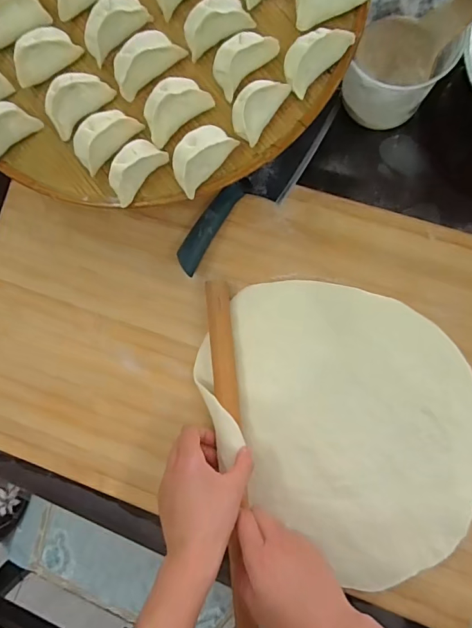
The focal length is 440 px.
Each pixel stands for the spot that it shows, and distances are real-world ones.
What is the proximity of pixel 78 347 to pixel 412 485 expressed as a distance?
408 mm

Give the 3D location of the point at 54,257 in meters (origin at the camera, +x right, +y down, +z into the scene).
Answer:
(-0.224, -0.070, 0.544)

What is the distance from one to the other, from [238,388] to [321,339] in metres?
0.109

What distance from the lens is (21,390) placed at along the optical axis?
0.534 m

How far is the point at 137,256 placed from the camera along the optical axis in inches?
20.87

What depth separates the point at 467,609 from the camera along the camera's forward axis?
454mm

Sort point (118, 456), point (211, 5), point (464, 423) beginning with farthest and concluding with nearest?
1. point (118, 456)
2. point (464, 423)
3. point (211, 5)

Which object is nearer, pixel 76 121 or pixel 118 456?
pixel 76 121

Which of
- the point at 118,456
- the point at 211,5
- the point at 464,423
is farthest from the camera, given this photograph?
the point at 118,456

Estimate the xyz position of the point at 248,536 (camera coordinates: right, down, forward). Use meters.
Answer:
(0.011, 0.204, 0.402)

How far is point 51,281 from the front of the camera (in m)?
0.545

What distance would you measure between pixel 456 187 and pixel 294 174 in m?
0.186

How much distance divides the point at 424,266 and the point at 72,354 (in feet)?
1.371

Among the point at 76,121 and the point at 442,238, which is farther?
the point at 442,238

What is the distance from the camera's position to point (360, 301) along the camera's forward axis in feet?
1.548

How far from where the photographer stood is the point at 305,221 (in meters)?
0.505

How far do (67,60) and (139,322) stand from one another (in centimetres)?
28.0

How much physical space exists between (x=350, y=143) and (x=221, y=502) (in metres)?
0.427

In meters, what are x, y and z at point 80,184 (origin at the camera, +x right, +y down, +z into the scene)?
(-0.151, -0.126, 0.428)

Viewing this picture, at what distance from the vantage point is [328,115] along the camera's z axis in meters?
0.530

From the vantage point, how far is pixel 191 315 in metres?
0.515

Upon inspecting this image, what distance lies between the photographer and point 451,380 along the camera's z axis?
45.7 centimetres

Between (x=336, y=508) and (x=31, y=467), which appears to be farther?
(x=31, y=467)
